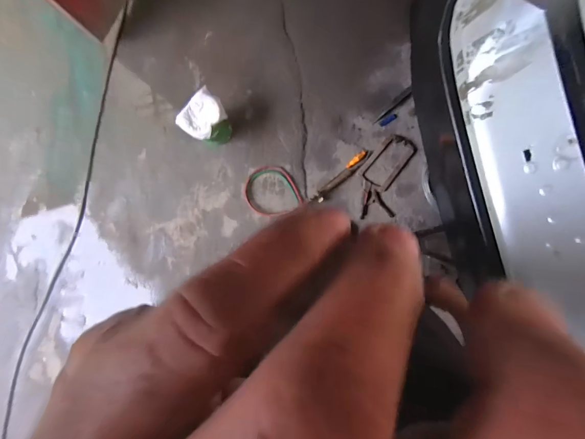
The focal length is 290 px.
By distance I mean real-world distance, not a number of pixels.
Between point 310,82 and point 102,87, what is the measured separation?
1.01 metres

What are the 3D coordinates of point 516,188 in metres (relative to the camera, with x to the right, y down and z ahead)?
(0.461, -0.064, 0.603)

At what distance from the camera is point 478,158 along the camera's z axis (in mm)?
678

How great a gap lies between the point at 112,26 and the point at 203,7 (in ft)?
1.42

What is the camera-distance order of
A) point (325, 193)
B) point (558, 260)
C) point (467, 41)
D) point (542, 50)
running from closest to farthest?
1. point (542, 50)
2. point (558, 260)
3. point (467, 41)
4. point (325, 193)

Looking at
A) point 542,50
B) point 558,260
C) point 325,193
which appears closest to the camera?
point 542,50

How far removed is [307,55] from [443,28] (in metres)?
0.79

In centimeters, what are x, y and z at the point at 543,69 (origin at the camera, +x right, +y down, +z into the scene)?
(44.6, -26.7, 52.1)

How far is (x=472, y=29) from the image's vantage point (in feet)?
2.04

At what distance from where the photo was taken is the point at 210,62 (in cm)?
144.8

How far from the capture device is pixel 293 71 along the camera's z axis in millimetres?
1351

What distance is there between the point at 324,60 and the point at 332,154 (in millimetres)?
454

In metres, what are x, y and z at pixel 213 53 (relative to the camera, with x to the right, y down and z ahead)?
(-0.388, -0.813, 1.442)

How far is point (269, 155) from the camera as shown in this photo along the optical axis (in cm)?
138.2

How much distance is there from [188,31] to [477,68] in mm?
1348

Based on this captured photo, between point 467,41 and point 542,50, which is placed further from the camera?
point 467,41

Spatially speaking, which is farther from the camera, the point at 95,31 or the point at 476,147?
the point at 95,31

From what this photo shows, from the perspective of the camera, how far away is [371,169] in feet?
4.29

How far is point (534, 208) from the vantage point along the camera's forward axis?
581 millimetres

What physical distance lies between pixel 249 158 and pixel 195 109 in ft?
1.03

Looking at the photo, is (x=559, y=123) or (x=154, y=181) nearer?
(x=559, y=123)

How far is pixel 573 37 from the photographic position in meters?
0.43

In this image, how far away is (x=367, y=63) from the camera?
4.552 ft
